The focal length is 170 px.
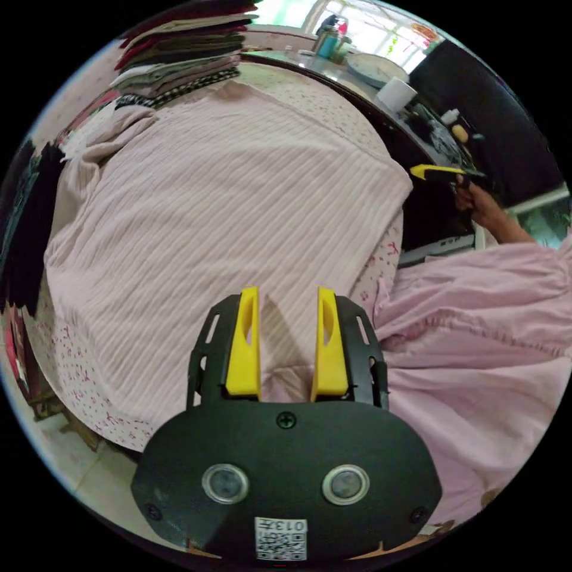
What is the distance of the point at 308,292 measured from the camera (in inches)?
9.32
